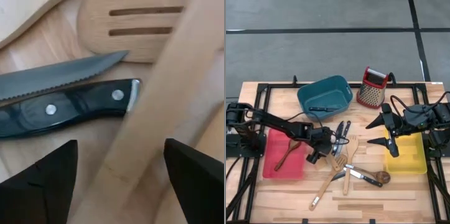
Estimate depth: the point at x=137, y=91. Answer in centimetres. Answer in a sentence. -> The z-distance from the camera to the point at x=137, y=91 is 11.4 cm.
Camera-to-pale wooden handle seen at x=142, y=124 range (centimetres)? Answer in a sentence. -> The image puts the pale wooden handle seen at x=142, y=124 at a depth of 10.9 cm.
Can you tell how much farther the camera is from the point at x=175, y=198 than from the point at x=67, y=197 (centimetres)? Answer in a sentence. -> Along the optical axis, the point at x=175, y=198 is offset behind the point at x=67, y=197 by 2.8 cm.
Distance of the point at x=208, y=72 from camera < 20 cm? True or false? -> True
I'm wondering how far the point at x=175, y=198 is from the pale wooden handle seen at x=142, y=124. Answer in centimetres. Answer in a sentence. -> In the real scene, the pale wooden handle seen at x=142, y=124 and the point at x=175, y=198 are separated by 4.5 cm, point to point.
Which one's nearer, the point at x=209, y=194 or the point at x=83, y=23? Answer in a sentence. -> Looking at the point at x=209, y=194 and the point at x=83, y=23, what sits nearer the lens is the point at x=209, y=194.
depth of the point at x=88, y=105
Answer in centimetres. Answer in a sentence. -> In camera coordinates, the point at x=88, y=105 has a depth of 11.2 cm.
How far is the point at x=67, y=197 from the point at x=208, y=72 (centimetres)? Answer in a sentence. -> A straight line from the point at x=67, y=197 to the point at x=208, y=72 would be 10.5 cm long.
